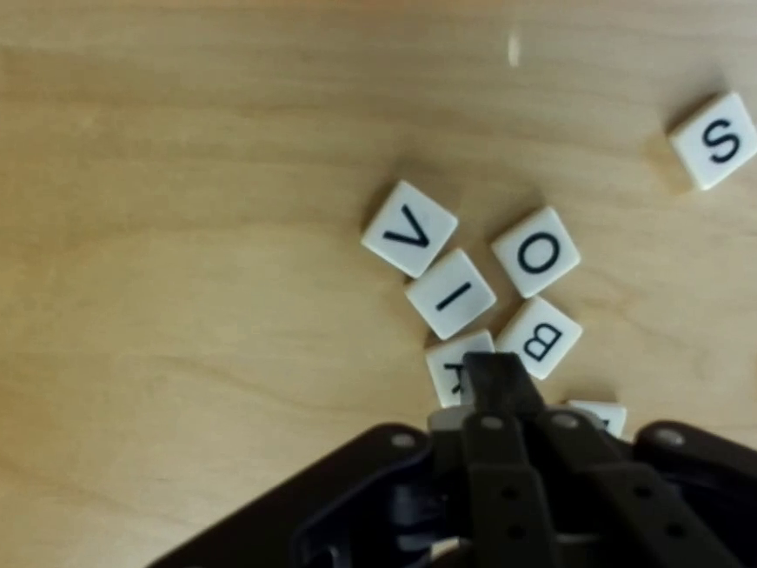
Jaw opening for the small white tile at [713, 140], in cm?
2.0 cm
